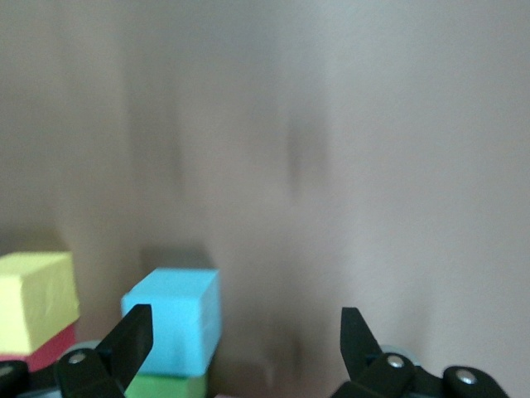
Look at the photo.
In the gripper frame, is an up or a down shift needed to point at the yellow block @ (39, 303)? down
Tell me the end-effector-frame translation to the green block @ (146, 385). left: 8.0 centimeters / down: 7.9 centimeters / forward: 6.5 centimeters
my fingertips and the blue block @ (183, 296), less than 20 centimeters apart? yep
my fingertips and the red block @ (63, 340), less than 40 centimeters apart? yep
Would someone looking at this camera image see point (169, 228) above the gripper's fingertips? yep
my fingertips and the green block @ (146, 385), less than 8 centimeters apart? nope
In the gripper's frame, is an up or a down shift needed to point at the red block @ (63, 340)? down
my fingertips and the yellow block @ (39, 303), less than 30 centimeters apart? yep
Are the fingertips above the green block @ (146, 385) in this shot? yep
